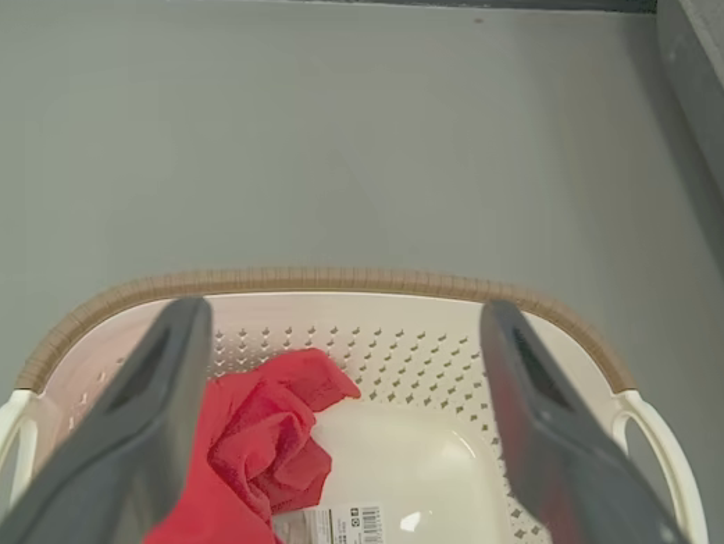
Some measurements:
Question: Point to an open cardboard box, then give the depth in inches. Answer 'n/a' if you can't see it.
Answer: n/a

Question: At which pixel can you see the basket, and how far away, in inches? Answer 'n/a' if you can't see it.
Answer: <309, 283>, 14.2 inches

Question: For the spot at <199, 64> and the spot at <560, 53>, which is farther from the camera?
Answer: the spot at <560, 53>

